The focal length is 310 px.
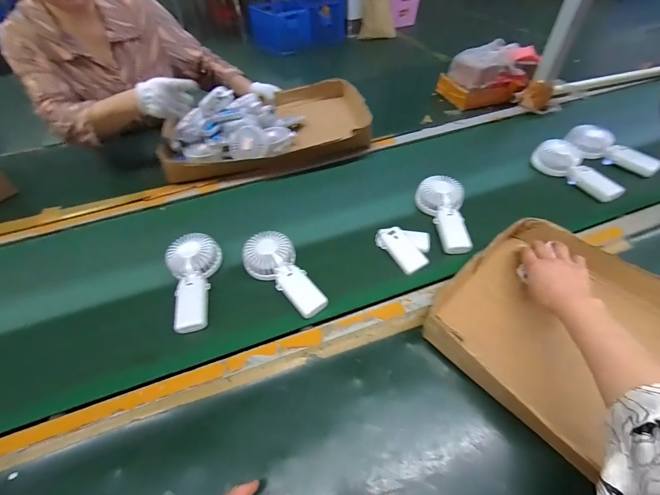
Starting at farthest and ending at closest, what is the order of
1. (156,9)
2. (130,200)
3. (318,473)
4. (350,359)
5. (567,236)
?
(156,9) → (130,200) → (567,236) → (350,359) → (318,473)

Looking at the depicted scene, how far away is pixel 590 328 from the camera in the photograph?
0.336m

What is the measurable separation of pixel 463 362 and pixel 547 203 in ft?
1.630

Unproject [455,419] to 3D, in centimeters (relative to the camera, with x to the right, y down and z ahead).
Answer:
(15.4, 21.3, 38.1)

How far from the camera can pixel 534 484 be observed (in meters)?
0.330

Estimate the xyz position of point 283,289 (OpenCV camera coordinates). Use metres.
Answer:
(-0.077, 0.069, 0.504)

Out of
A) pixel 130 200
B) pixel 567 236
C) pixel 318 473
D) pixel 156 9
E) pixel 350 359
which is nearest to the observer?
pixel 318 473

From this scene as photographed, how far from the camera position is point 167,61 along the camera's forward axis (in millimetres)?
912

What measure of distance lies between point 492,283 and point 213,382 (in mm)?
452

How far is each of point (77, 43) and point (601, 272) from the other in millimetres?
1280

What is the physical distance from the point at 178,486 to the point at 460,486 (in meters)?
0.320

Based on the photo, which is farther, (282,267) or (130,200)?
(130,200)

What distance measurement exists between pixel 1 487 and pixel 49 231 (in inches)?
19.13

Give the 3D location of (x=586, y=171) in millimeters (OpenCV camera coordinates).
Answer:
(560, -166, 674)

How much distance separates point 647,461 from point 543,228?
35.8 centimetres

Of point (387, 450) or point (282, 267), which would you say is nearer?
point (387, 450)

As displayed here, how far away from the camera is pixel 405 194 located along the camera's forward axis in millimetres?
743

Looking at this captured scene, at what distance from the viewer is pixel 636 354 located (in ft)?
0.984

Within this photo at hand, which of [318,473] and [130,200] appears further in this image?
[130,200]

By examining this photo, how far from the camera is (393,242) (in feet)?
1.832

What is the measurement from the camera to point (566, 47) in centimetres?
78.7

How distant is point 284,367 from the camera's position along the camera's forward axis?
1.415ft

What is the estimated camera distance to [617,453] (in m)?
0.259
